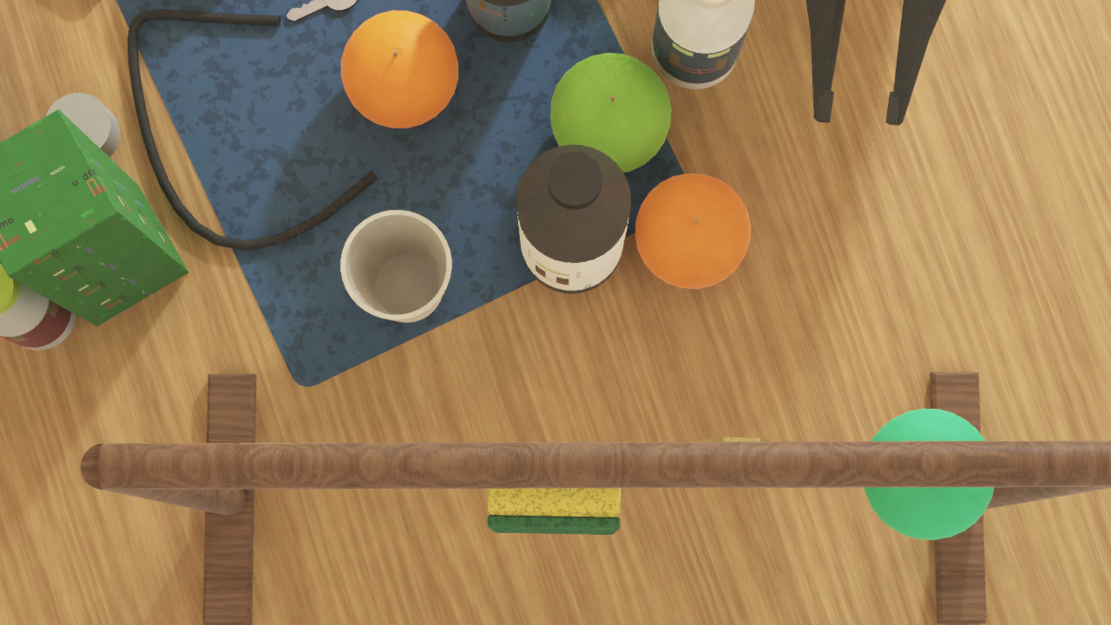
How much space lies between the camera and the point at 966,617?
49.09 inches

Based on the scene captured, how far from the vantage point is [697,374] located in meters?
1.280

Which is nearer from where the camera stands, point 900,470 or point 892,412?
point 900,470

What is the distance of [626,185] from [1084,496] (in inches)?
14.83

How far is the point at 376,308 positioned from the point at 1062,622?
1.574ft

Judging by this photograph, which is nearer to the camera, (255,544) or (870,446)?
(870,446)

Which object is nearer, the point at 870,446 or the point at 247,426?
the point at 870,446

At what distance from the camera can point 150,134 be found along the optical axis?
1.295 metres

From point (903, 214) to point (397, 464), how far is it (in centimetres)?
51.4

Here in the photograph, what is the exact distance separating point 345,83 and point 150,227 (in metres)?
0.156

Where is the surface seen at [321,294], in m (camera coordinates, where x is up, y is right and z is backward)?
(0.012, -0.152, -1.286)

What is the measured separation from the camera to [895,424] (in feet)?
3.271

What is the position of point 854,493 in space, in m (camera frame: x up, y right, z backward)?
(-0.116, 0.192, -1.269)

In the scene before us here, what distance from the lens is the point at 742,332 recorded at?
1.284m

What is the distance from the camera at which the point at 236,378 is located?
1267mm

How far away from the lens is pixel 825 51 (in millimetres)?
1159

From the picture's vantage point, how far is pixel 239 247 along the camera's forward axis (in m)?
1.284
